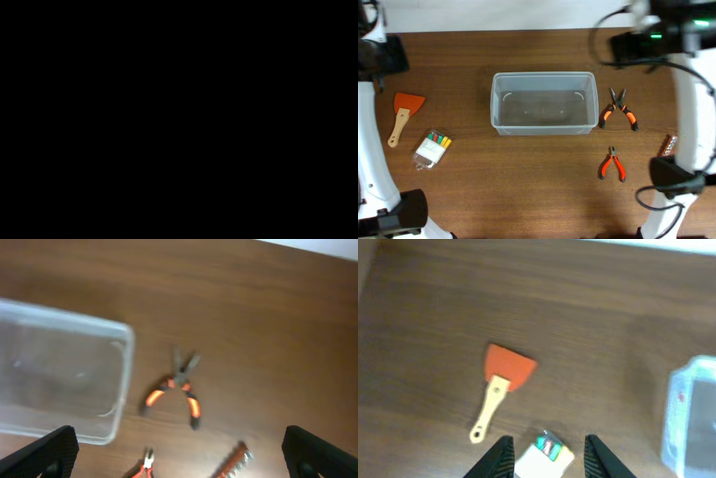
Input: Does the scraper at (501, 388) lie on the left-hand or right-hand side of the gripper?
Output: Left.
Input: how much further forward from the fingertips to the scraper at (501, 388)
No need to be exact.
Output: 31 cm.
